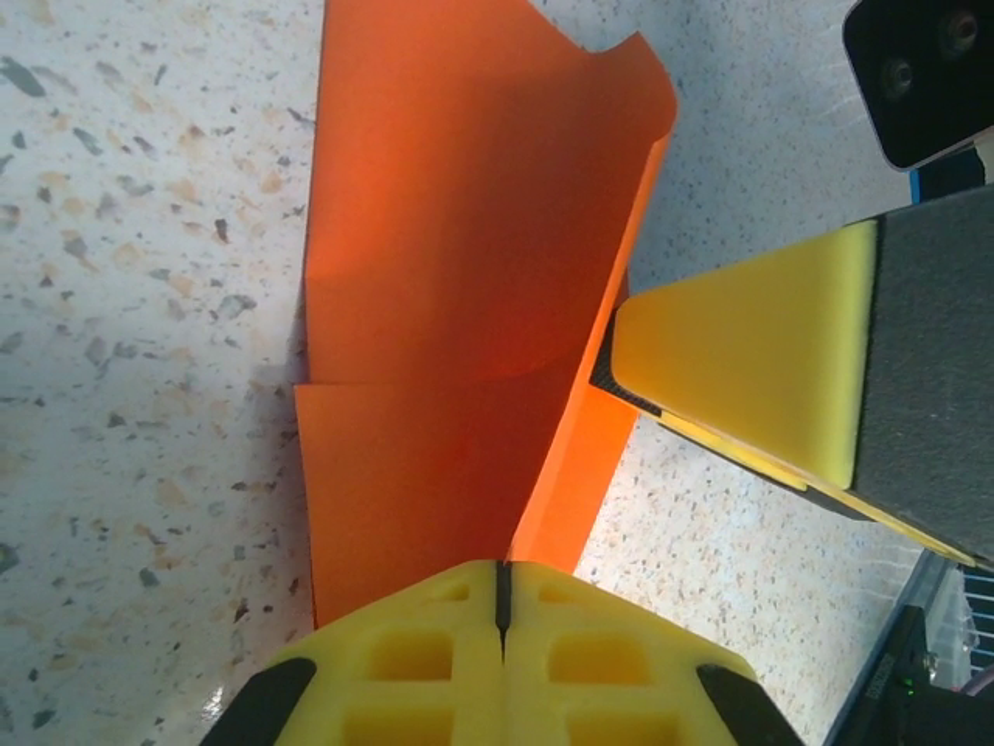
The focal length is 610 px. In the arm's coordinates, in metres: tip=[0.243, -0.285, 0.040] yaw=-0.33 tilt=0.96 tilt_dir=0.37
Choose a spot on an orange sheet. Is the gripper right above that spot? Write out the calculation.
Orange sheet: at (488, 154)
Going straight down, the gripper lands at: (411, 569)
Error right in the image ≈ 0.023 m
Error up in the image ≈ 0.086 m
Image right, in the arm's axes = (cos(yaw), sin(yaw)) = (cos(-0.33), sin(-0.33)) = (0.946, -0.324)
Image up, in the arm's axes = (-sin(yaw), cos(yaw)) = (0.324, 0.946)
Move = error right · image right + error up · image up = 0.023 · (0.946, -0.324) + 0.086 · (0.324, 0.946) = (0.050, 0.074) m
Goal = tip + move = (0.243, -0.285) + (0.050, 0.074) = (0.293, -0.211) m
Distance to move = √(0.050² + 0.074²) = 0.089 m
Lined up (within 0.02 m)? 0.089 ≥ 0.02, so no
